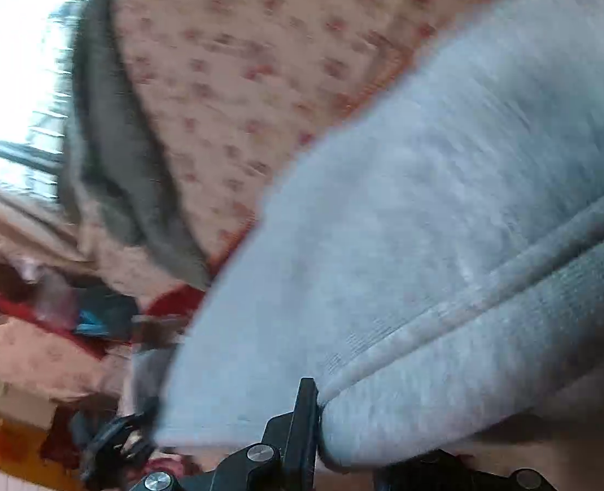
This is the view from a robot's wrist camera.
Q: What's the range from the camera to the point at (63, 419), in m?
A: 1.233
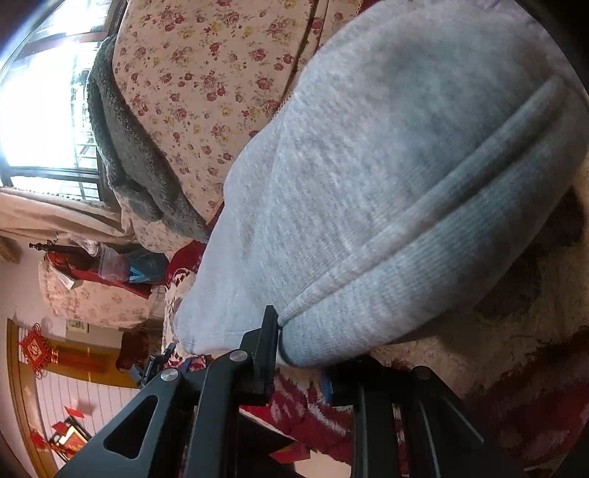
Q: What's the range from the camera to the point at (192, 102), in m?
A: 0.388
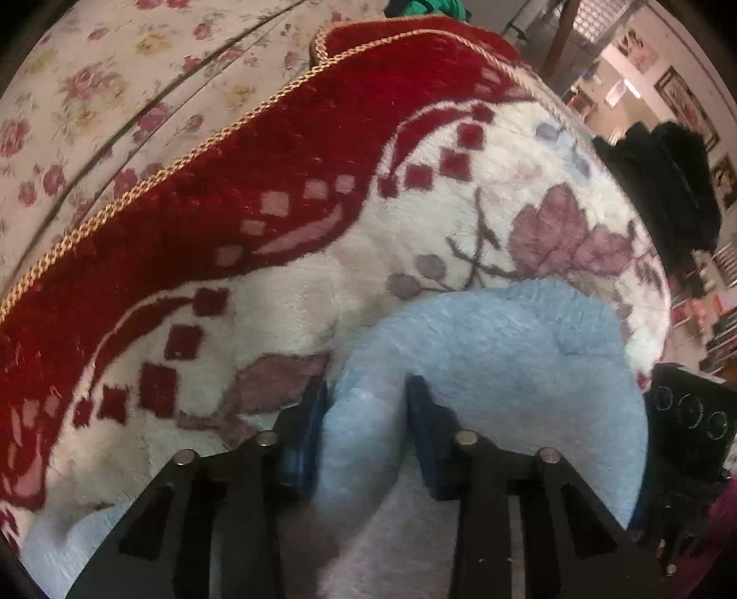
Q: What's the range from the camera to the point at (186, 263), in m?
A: 0.153
